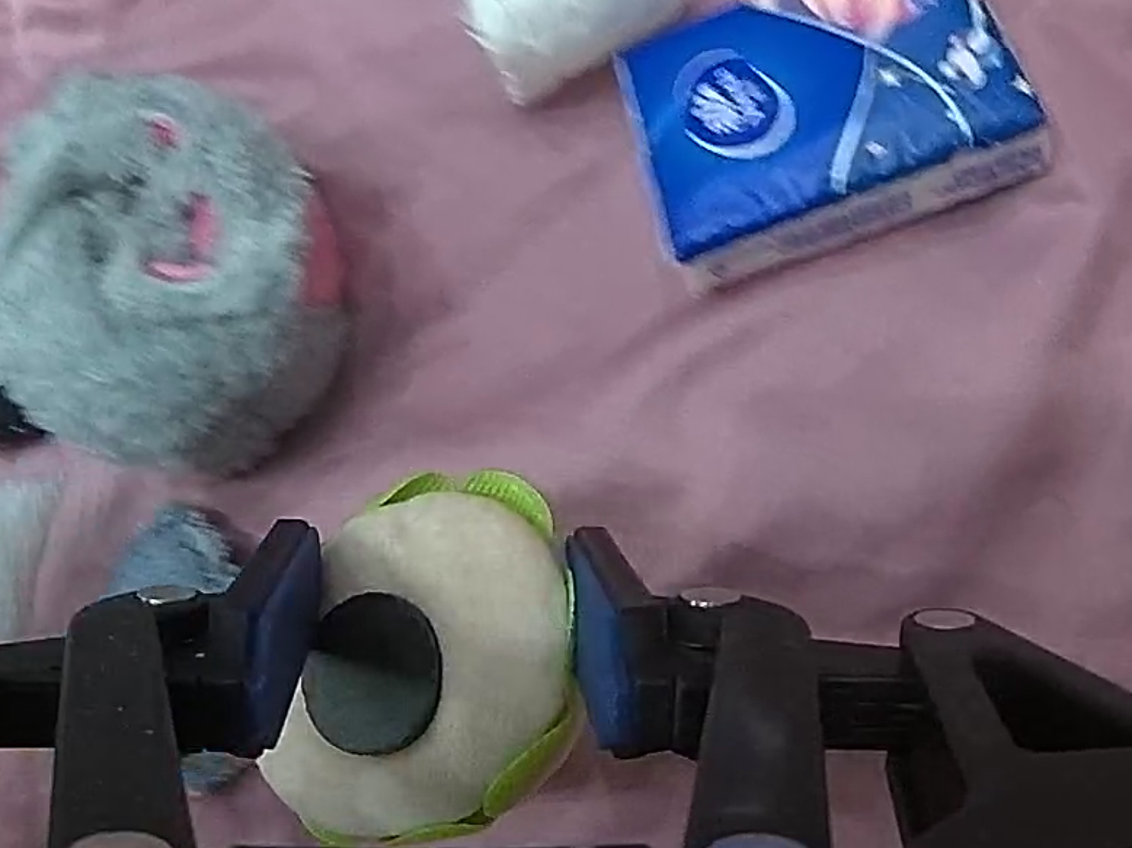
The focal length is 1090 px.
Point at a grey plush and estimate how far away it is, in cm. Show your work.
Position in the image: (131, 367)
Edges: (116, 460), (220, 95)
Size in the image = √((220 - 116)² + (460 - 95)²) = 380 px
True size ≈ 7.7 cm
Depth = focal length × true size / size in the image = 1090 × 7.7 / 380 = 22.1 cm
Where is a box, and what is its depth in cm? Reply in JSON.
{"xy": [859, 98], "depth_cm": 17.6}
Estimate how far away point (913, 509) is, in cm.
17.0
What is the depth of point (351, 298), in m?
0.244
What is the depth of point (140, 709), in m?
0.074
